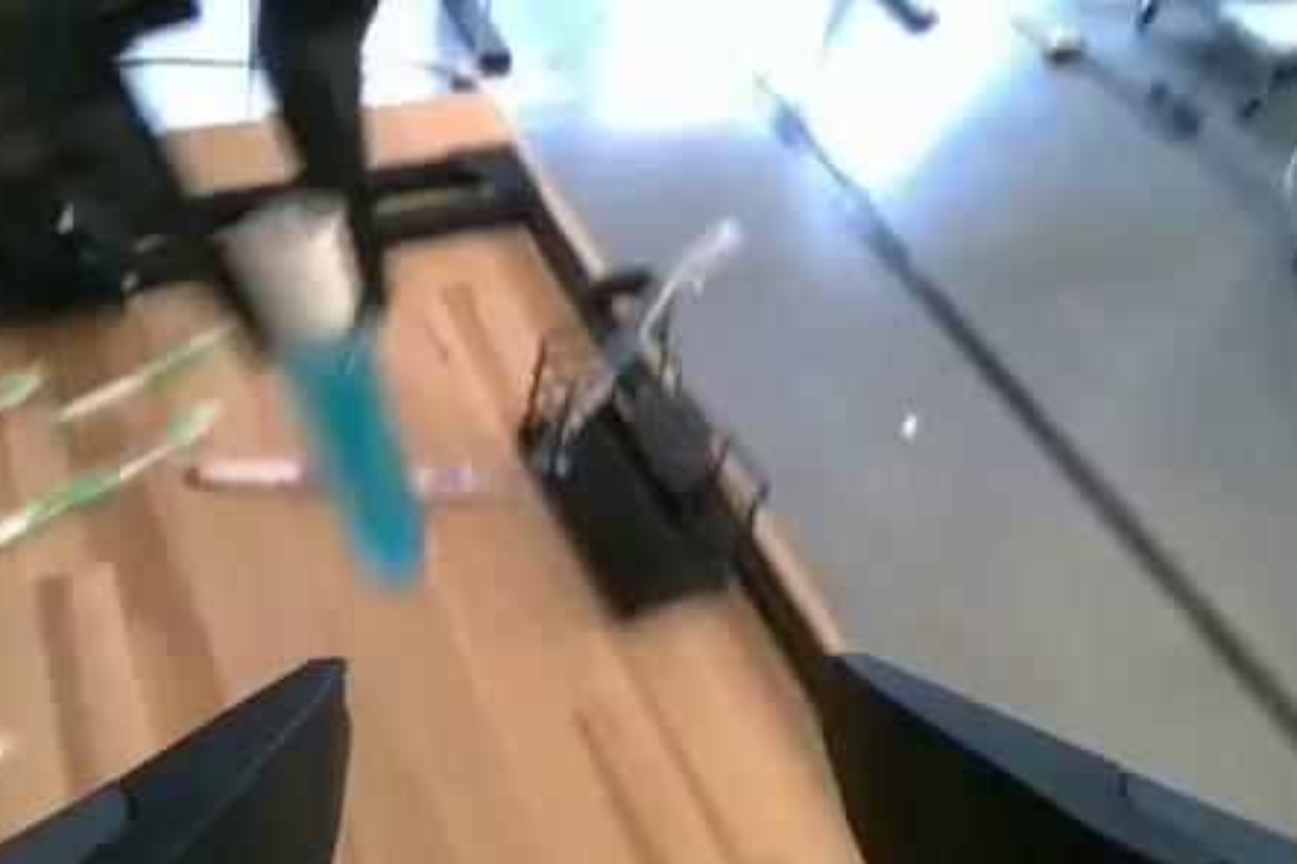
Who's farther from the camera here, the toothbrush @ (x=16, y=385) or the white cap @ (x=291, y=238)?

The toothbrush

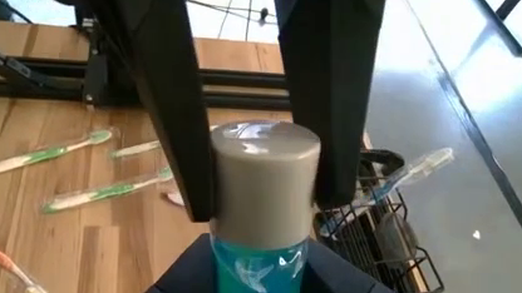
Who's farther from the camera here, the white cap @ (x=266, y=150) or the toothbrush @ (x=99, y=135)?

The toothbrush

